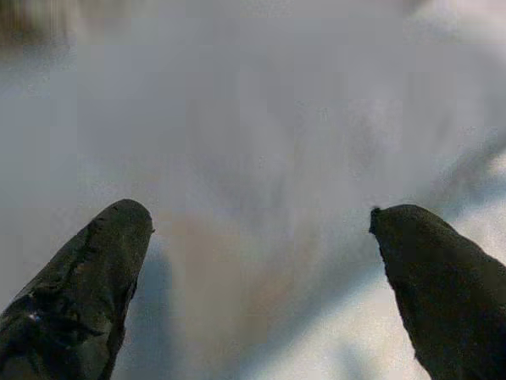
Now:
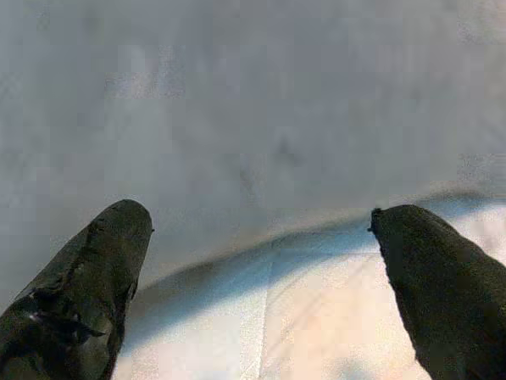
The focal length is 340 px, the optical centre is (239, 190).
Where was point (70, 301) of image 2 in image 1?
on the gripper
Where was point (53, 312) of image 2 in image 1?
on the gripper
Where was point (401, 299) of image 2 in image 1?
on the gripper
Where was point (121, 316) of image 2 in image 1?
on the gripper
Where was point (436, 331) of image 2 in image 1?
on the gripper
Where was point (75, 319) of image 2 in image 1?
on the gripper
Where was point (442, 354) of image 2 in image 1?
on the gripper
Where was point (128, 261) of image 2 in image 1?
on the gripper
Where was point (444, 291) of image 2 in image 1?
on the gripper
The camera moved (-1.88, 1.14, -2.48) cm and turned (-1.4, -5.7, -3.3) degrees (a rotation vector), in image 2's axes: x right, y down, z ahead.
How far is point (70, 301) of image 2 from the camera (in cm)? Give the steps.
In image 1: it moves with the camera, so can't triangulate
Depth ≈ 6.2 cm
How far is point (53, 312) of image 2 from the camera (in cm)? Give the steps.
In image 1: it moves with the camera, so can't triangulate
Depth ≈ 5.9 cm
